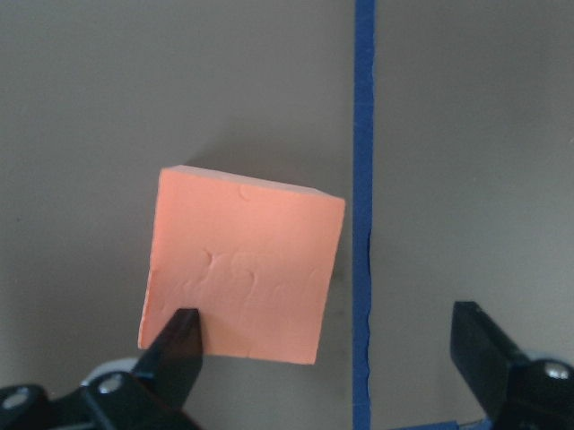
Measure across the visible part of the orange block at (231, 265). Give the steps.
True size ≈ 5.9 cm
Opposite edges: (151, 255), (329, 278)
Size in pixels = √((329 - 151)² + (278 - 255)²) = 179 px
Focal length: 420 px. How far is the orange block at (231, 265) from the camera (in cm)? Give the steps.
Depth = focal length · true size / size in pixels = 420 · 5.9 / 179 = 13.8 cm
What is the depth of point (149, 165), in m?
0.188
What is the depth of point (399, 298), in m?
0.214
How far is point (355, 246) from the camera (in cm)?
20.7
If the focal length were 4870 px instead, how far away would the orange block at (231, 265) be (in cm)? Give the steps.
Depth = focal length · true size / size in pixels = 4870 · 5.9 / 179 = 160.5 cm
